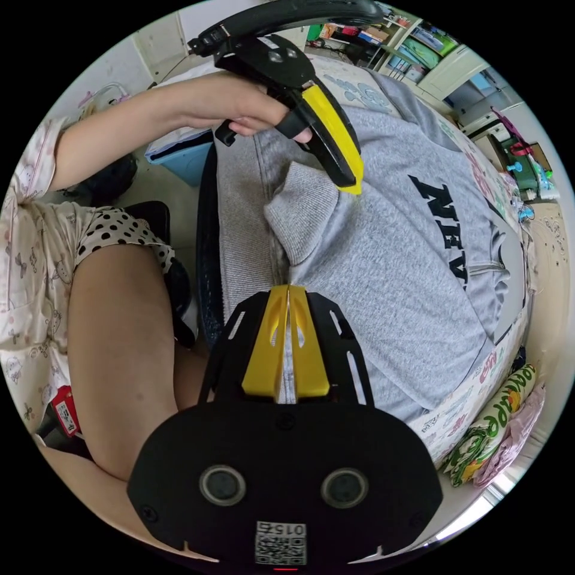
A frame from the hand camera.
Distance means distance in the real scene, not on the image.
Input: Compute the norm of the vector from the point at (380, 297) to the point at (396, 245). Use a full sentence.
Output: The point at (380, 297) and the point at (396, 245) are 11.3 centimeters apart.
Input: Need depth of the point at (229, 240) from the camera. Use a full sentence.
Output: The camera's distance to the point at (229, 240) comes out to 29.5 centimeters.
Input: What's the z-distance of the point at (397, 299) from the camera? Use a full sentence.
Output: The point at (397, 299) appears at a camera distance of 30.4 centimeters.
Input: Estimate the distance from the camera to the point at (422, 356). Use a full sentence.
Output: The point at (422, 356) is at a depth of 33.2 centimeters.
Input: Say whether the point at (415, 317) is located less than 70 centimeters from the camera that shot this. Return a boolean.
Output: true
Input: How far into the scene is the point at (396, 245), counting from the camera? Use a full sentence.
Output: By my estimate, the point at (396, 245) is 29.2 centimeters from the camera.
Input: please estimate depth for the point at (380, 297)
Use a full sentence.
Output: Relative to the camera, the point at (380, 297) sits at a depth of 30.2 centimeters.
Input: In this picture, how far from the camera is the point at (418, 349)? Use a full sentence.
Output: Relative to the camera, the point at (418, 349) sits at a depth of 32.7 centimeters.
